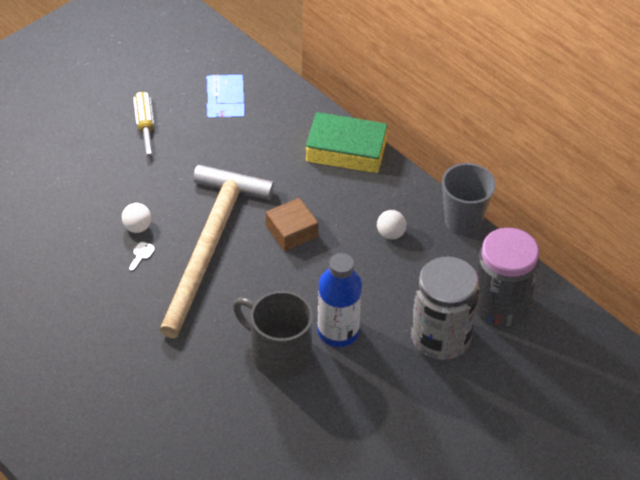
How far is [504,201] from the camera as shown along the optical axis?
9.061ft

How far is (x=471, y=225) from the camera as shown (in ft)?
6.961

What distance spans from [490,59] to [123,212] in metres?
0.759

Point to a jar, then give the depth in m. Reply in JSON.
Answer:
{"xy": [506, 276], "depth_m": 1.964}

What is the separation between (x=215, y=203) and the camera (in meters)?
2.144

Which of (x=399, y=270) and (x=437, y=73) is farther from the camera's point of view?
(x=437, y=73)

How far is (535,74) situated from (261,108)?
0.488 meters

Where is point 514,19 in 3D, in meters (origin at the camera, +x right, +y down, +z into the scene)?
(0.309, -0.351, 2.467)

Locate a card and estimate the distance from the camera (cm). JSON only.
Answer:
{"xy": [225, 96], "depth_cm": 230.4}

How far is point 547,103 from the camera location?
2519 millimetres

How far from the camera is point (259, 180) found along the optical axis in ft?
7.102

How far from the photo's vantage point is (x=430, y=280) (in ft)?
6.338

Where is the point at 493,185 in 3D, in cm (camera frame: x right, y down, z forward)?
(23.4, -7.4, 209.4)

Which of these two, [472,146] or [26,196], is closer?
[26,196]

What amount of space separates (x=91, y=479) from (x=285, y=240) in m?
0.429

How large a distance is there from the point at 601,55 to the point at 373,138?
40.5 cm

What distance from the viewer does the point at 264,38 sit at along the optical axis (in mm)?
3620

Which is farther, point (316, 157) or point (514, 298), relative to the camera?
point (316, 157)

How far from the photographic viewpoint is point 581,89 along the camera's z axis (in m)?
2.435
